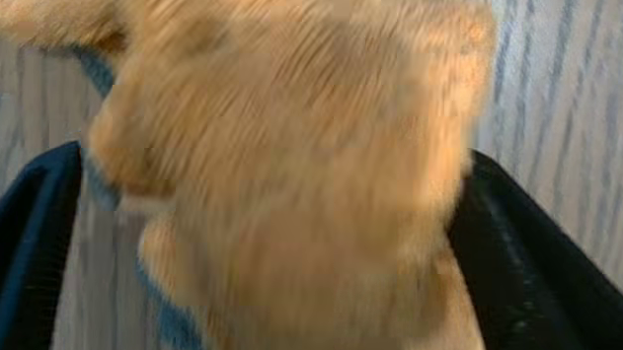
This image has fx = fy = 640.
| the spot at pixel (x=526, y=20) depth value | 7.5 in |
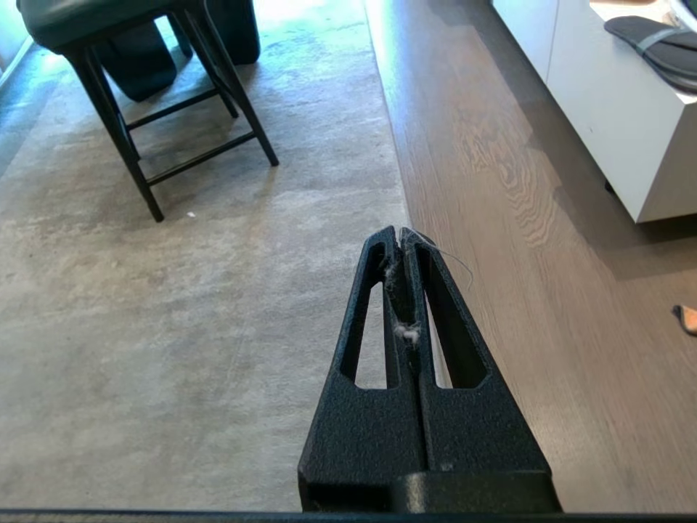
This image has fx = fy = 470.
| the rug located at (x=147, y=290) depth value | 50.8 in |
